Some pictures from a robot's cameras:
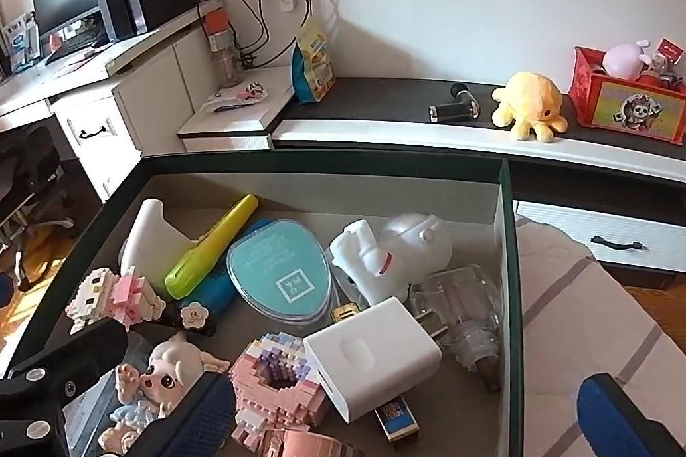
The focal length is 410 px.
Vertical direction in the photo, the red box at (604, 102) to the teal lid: down.
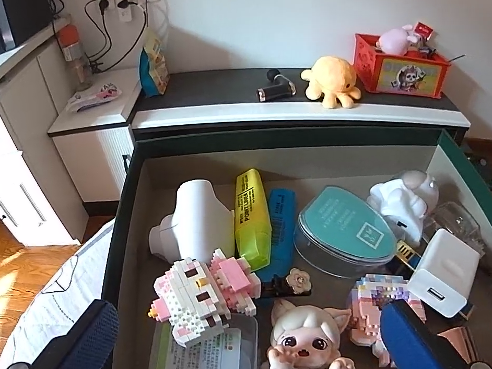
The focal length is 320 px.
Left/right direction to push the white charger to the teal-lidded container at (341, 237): left.
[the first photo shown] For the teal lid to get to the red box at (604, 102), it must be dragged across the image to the right.
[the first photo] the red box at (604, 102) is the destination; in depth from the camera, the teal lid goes farther
